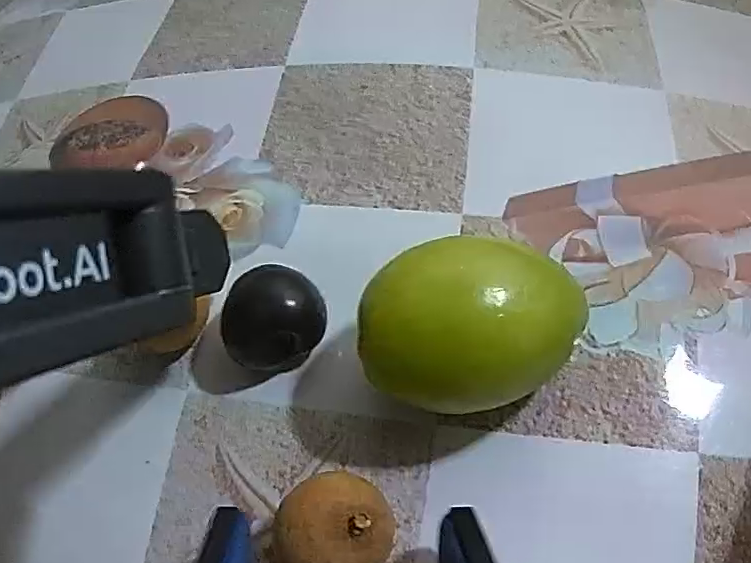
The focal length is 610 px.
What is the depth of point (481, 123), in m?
0.178
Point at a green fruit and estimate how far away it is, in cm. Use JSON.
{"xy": [472, 323], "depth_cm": 11.9}
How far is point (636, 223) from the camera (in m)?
0.156
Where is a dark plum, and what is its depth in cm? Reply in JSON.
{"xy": [274, 318], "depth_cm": 14.6}
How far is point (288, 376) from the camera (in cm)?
15.9
